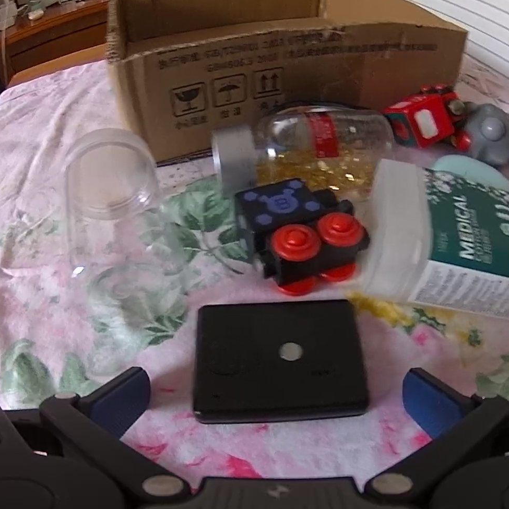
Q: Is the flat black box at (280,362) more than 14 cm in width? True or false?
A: false
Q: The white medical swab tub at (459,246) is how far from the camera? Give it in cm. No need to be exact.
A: 14
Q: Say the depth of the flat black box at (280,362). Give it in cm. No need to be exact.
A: 15
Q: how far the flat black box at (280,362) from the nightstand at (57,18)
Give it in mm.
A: 1133
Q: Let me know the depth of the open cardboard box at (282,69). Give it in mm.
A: 206
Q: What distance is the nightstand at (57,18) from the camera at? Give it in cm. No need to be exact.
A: 75
